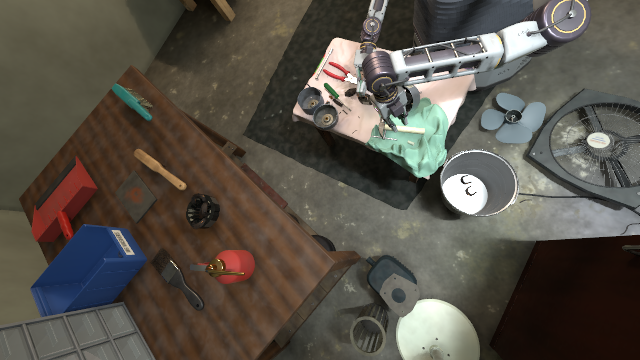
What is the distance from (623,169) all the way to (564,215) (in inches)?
10.78

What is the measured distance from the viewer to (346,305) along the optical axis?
131.9 cm

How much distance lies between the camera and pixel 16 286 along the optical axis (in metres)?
1.325

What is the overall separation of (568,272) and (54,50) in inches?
115.95

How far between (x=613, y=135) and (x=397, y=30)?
47.10 inches

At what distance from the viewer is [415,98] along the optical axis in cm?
91.7

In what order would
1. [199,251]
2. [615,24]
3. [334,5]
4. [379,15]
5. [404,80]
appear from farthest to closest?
[334,5] > [615,24] > [379,15] > [199,251] > [404,80]

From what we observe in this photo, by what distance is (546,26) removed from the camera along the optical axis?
0.560 m

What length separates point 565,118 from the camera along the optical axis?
1.242 meters

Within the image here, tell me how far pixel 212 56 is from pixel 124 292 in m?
1.836

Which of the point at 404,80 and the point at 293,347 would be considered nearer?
the point at 404,80

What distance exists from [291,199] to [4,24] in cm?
194.6

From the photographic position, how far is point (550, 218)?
1163 millimetres

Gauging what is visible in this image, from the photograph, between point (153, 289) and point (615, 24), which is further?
point (615, 24)

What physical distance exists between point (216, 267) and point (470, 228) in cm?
115.7

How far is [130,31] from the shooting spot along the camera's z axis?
2.028m

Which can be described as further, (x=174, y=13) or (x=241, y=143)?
(x=174, y=13)

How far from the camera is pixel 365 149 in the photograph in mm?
1490

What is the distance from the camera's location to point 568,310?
76.5 cm

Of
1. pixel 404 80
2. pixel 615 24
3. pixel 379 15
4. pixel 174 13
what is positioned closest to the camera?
pixel 404 80

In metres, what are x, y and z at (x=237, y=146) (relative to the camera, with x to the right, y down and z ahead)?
(-0.519, -0.211, 1.641)

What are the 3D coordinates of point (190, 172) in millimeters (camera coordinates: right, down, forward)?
(-406, -24, 818)

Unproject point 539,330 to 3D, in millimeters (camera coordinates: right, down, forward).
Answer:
(712, 488, 846)
